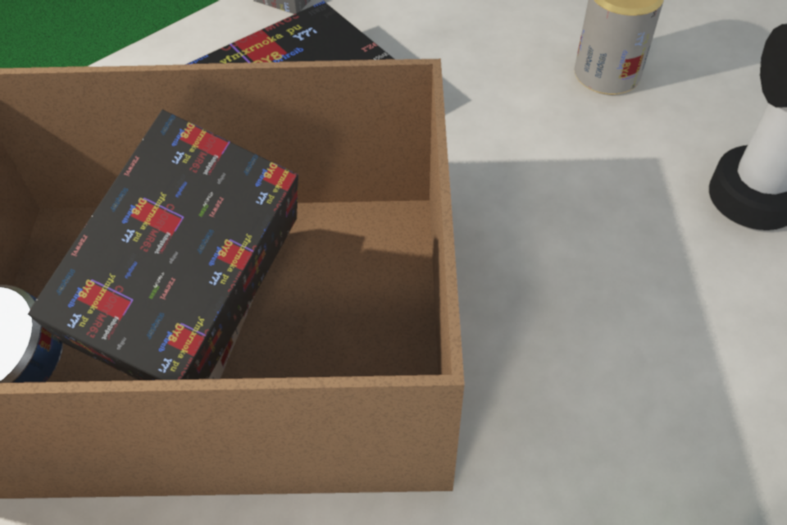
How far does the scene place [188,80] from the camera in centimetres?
64.9

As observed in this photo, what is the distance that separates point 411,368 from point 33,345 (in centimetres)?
29.1

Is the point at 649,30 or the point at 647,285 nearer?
the point at 647,285

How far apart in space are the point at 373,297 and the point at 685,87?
17.38 inches

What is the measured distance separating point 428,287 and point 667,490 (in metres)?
0.258

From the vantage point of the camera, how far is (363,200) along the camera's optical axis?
77.0cm

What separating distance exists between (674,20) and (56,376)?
0.784 m

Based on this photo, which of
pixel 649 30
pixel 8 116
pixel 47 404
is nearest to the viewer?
pixel 47 404

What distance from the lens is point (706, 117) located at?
83.7 cm

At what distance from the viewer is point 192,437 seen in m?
0.515

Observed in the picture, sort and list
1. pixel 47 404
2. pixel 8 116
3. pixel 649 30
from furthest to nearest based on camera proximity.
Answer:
pixel 649 30 → pixel 8 116 → pixel 47 404

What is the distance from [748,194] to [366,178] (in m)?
0.357

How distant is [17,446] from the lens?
1.720ft

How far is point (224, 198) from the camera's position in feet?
1.707

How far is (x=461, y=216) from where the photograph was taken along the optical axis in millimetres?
761

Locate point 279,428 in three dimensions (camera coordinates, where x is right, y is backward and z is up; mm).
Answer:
(-73, -506, -107)

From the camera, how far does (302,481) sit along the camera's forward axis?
579 mm

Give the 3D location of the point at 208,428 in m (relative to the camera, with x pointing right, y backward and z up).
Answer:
(-0.119, -0.505, -0.107)

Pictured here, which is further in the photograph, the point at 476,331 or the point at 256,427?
the point at 476,331

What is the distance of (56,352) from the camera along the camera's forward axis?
0.550m

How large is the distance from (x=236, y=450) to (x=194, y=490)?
84mm

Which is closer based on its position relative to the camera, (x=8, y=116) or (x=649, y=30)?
(x=8, y=116)

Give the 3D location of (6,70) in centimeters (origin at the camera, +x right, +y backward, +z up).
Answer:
(-31.8, -64.3, 15.8)
